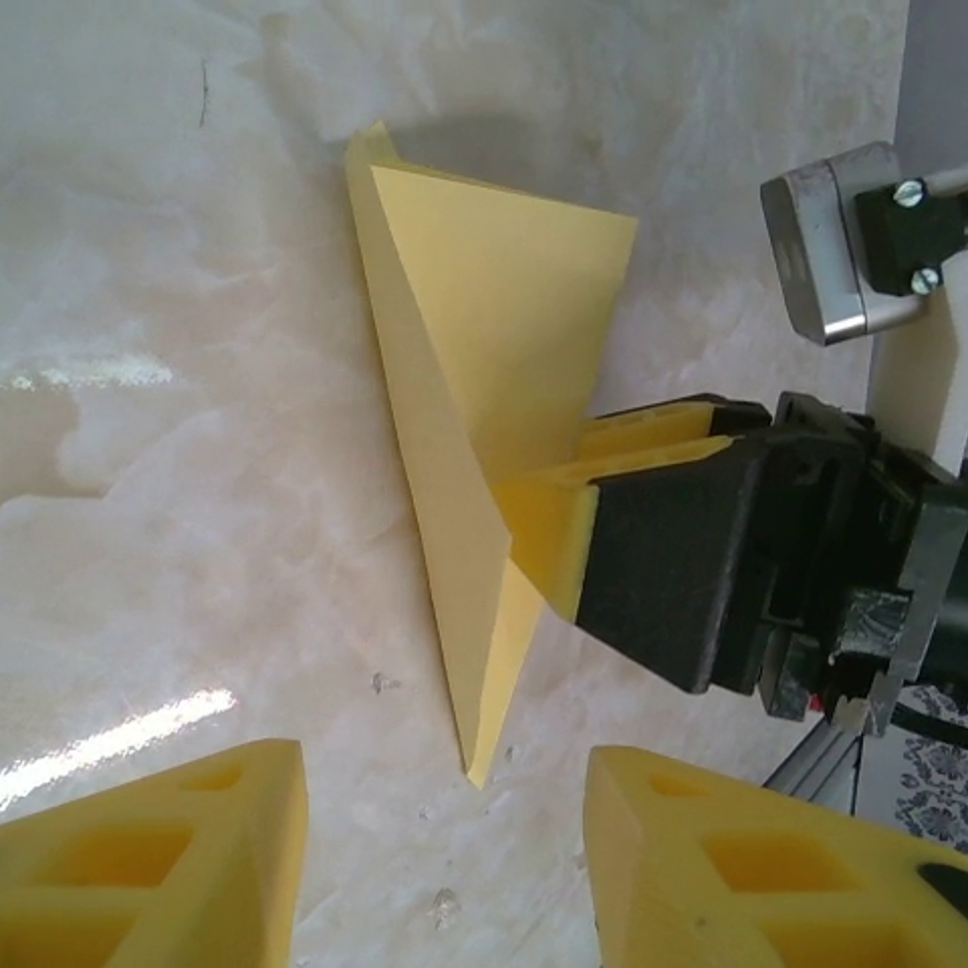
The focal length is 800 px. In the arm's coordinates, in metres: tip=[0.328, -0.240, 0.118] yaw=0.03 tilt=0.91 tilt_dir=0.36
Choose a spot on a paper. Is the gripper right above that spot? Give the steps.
Paper: at (446, 243)
Where the gripper would land: (48, 595)
Offset right in the picture: about 0.092 m
Offset up in the picture: about 0.074 m
Picture right, in the arm's axes = (cos(yaw), sin(yaw)) = (cos(0.03), sin(0.03)) = (1.000, 0.030)
Picture up, in the arm's axes = (-sin(yaw), cos(yaw)) = (-0.030, 1.000)
Move = offset right * picture right + offset up * picture up = 0.092 * (1.000, 0.030) + 0.074 * (-0.030, 1.000) = (0.090, 0.077) m
Goal = tip + move = (0.328, -0.240) + (0.090, 0.077) = (0.418, -0.163) m
Distance to move = sqrt(0.090^2 + 0.077^2) = 0.118 m
Lined up (within 0.02 m)? 0.118 >= 0.02, so no
